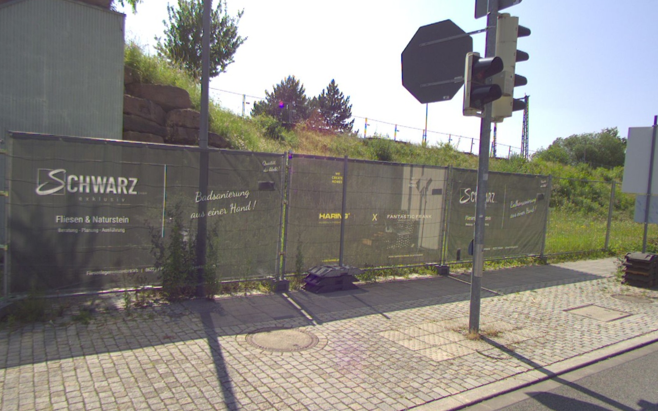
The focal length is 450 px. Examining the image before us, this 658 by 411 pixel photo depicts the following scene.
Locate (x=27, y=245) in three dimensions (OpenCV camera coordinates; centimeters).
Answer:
(-336, 42, 482)

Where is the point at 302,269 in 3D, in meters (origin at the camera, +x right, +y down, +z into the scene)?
(-0.41, 0.95, 6.93)

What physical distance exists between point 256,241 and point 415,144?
3210 cm

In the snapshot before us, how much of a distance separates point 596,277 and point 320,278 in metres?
5.76

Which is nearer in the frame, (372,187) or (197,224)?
(197,224)

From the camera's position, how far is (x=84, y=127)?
27.9ft

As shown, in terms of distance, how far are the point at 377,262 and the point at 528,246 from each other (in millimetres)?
4407

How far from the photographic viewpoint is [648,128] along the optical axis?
8.81 meters

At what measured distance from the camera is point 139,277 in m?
5.55

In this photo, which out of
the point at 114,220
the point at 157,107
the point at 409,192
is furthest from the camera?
the point at 157,107

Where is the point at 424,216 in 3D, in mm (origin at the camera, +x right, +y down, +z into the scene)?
(1714, 196, 8342)

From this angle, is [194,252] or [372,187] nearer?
[194,252]

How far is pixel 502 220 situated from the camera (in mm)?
9629

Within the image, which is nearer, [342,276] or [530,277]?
[342,276]

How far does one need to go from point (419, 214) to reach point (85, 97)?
670 centimetres

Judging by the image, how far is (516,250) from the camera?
1024 centimetres

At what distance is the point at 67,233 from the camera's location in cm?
504

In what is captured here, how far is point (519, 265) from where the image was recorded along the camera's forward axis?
1003 cm

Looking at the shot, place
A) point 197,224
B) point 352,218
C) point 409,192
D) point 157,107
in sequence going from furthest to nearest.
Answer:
1. point 157,107
2. point 409,192
3. point 352,218
4. point 197,224

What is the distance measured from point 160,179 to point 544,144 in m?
85.1

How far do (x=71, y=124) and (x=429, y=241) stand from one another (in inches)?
279

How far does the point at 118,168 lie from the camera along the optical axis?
209 inches

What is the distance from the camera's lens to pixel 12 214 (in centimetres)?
471
